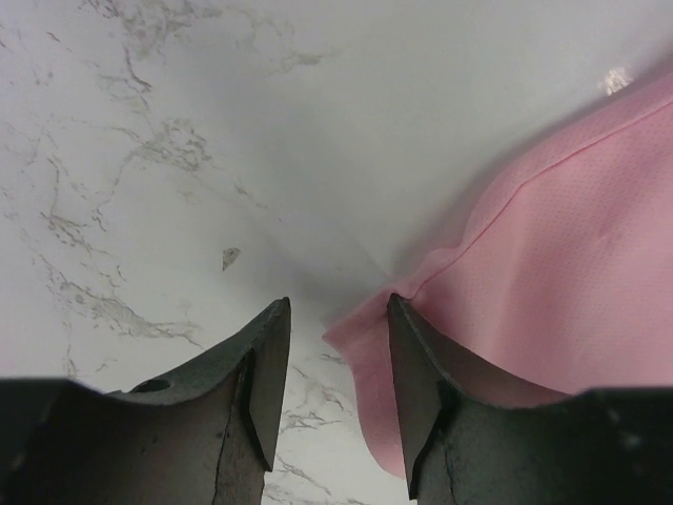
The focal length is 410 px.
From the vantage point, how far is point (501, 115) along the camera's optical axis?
0.123 m

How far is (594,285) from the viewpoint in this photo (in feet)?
0.428

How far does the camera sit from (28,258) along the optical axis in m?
0.177

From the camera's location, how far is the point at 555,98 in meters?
0.119

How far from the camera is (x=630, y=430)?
31 millimetres

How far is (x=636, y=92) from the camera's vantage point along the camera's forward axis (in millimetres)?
112

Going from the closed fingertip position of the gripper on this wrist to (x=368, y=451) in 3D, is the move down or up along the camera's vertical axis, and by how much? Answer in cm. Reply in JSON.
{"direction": "down", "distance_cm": 6.9}

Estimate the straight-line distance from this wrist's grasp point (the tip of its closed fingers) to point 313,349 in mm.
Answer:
29

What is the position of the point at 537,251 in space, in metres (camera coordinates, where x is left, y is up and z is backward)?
(-0.063, 0.001, -0.132)

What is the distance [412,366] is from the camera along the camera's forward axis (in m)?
0.099

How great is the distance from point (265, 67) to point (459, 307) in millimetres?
102

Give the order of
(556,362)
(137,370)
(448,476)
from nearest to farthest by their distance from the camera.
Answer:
1. (448,476)
2. (556,362)
3. (137,370)

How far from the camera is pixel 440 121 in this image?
127 mm

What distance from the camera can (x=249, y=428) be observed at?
0.086 m

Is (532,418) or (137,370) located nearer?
(532,418)

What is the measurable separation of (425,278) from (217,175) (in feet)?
0.270

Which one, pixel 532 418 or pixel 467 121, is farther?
pixel 467 121

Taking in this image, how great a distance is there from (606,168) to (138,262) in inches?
6.65

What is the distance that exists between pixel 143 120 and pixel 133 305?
0.079m

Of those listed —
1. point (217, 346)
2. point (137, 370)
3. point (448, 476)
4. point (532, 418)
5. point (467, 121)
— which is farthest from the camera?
point (137, 370)

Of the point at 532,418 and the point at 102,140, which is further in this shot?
the point at 102,140

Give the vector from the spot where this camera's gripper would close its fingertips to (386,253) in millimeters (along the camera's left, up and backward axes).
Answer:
(-17, 19, 3)

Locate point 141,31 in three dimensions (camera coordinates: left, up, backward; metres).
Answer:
(0.065, 0.073, -0.133)

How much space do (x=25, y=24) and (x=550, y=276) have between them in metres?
0.195

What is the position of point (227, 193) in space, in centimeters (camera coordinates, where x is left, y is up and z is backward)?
(4.1, 2.2, -14.8)

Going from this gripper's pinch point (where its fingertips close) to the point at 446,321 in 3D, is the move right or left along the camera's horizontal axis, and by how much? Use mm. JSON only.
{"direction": "right", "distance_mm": 39}

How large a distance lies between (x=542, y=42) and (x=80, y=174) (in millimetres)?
165
